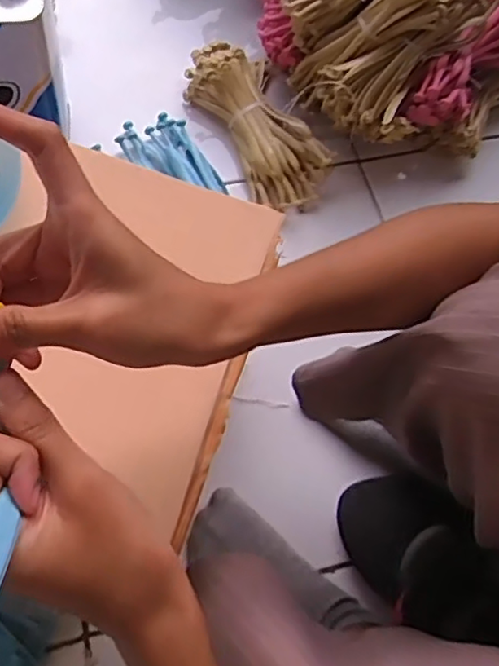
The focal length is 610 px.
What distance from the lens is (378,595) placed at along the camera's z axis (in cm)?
59.5

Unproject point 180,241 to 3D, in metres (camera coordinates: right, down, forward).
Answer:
(-0.047, -0.062, 0.409)

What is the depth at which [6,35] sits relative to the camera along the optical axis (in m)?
0.447

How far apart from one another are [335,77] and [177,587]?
1.744ft

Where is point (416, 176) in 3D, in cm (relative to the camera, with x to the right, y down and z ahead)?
(19.4, -18.7, 73.4)

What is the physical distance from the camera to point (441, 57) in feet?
2.062

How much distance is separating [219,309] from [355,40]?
48.3cm

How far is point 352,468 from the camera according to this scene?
24.88 inches

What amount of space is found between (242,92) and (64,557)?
1.851 ft

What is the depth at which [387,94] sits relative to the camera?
0.642 m

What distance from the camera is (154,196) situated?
0.402 meters

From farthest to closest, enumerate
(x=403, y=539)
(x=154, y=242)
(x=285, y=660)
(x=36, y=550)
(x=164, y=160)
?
(x=164, y=160) → (x=403, y=539) → (x=154, y=242) → (x=285, y=660) → (x=36, y=550)

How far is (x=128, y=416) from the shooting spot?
356 millimetres

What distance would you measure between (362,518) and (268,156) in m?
0.366

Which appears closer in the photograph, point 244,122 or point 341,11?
point 341,11

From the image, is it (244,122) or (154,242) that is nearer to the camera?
(154,242)

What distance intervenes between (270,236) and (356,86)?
31.9 cm

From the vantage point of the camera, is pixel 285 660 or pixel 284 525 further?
pixel 284 525

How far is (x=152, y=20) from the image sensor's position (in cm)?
83.5

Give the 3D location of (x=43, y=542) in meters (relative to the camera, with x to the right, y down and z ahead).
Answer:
(-0.075, 0.074, 0.229)

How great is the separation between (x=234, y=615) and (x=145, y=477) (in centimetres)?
7.9

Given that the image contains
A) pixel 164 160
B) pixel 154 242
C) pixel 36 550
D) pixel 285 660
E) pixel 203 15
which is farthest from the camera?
pixel 203 15

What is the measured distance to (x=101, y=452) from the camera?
0.349 metres
